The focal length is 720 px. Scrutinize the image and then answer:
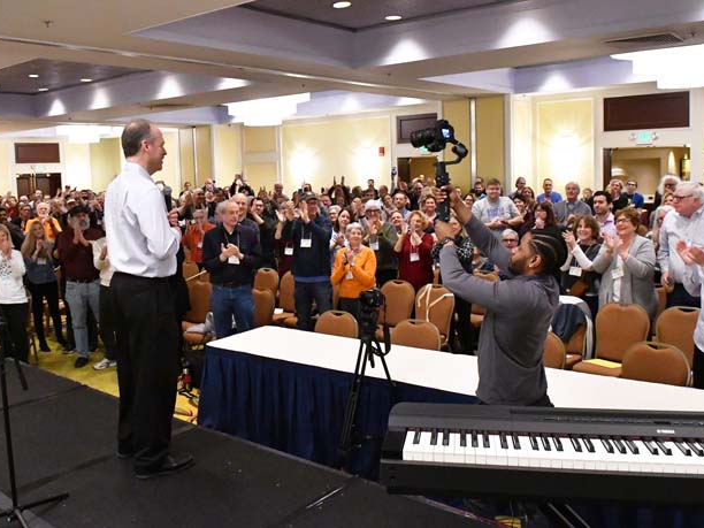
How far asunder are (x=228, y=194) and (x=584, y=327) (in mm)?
7155

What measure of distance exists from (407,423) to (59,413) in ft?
7.99

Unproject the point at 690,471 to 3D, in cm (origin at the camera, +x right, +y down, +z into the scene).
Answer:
(88, 54, 191)

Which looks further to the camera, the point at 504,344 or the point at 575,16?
the point at 575,16

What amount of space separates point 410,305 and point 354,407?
2.91 meters

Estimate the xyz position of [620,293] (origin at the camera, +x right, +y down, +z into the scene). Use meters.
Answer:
(1.95, 0.22, 5.33)

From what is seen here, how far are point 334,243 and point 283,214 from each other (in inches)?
71.8

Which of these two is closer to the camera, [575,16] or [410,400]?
[410,400]

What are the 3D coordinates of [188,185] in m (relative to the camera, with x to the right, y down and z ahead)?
(-3.50, -1.67, 15.14)

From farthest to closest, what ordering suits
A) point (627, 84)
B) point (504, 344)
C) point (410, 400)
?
point (627, 84) > point (410, 400) > point (504, 344)

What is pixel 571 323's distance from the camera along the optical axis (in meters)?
5.31

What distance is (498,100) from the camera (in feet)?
42.0

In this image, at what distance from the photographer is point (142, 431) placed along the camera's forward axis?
9.80 ft

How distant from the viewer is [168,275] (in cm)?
297

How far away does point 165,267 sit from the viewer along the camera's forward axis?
9.64 ft

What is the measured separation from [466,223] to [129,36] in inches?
181

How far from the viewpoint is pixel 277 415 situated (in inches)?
157

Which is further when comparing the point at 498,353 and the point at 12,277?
the point at 12,277

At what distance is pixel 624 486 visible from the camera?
1.93 meters

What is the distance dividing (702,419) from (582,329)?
3.13m

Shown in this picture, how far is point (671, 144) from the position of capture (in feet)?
43.1

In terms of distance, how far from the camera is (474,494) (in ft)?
6.50

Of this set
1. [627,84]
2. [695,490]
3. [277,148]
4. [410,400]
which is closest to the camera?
[695,490]
